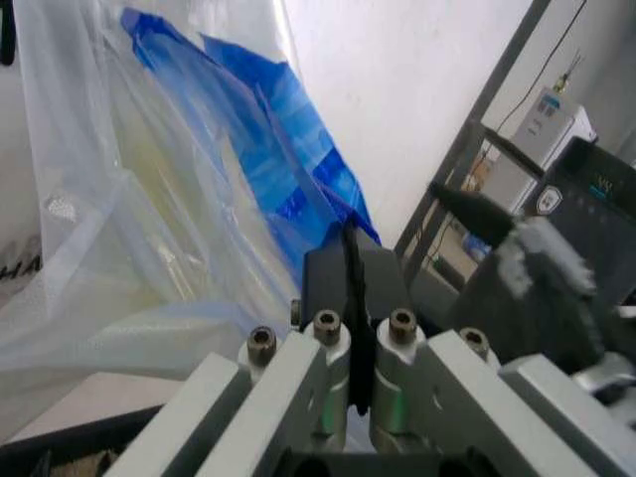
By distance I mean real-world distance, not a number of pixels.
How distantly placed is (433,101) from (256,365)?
1.657ft

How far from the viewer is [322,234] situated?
0.155m

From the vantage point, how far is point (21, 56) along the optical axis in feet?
0.603

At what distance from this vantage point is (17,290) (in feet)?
0.824

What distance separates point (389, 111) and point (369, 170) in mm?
73

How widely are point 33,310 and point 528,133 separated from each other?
103.58 inches

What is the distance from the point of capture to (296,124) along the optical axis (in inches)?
6.65

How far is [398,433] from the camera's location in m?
0.091

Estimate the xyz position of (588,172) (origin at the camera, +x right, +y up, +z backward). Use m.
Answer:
(0.483, 0.091, -0.576)

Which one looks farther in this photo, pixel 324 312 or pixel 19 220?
pixel 19 220

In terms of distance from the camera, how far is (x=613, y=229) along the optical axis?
0.544 meters

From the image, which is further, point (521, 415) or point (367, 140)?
point (367, 140)

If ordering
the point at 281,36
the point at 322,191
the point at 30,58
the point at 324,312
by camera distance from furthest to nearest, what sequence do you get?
the point at 281,36
the point at 30,58
the point at 322,191
the point at 324,312

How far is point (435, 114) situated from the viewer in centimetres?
53.0

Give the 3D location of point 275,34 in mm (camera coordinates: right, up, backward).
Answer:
(-37, 135, -282)

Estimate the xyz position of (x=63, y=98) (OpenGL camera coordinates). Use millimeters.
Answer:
(-167, 70, -211)

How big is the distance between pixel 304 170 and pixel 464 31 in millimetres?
428

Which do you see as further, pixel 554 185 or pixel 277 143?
pixel 554 185

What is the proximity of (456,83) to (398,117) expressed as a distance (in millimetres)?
119

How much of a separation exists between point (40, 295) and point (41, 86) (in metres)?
0.130

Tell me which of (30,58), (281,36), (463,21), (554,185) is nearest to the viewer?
(30,58)

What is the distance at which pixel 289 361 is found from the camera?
0.074 m

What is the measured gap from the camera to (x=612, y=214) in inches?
21.43
